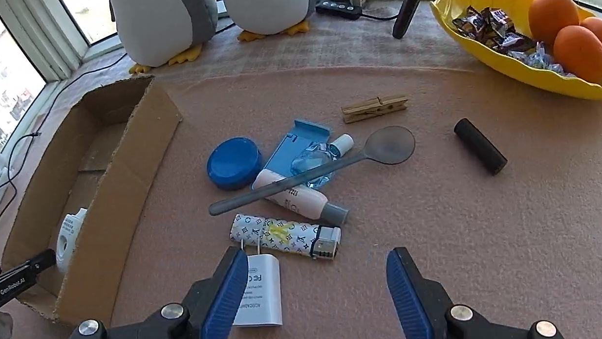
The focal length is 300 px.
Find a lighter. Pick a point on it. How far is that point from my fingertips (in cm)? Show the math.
Where the fingertips would meet: pixel (318, 258), depth ≈ 12.9 cm
Lighter: pixel (286, 234), depth ≈ 20.8 cm
Forward = object depth − fingertip depth = 20.8 − 12.9 = 7.9 cm
Right of the fingertips ≈ -2.2 cm
Down from the fingertips ≈ 0.5 cm
Straight-line distance = √(forward² + right² + down²) = √(7.9² + (-2.2)² + 0.5²) = 8.2 cm
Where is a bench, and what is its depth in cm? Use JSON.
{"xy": [535, 251], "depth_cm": 17.0}
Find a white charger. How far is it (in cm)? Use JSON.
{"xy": [261, 290], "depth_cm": 17.7}
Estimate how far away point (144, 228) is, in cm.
24.8
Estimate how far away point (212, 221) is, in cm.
23.8
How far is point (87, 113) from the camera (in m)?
0.324
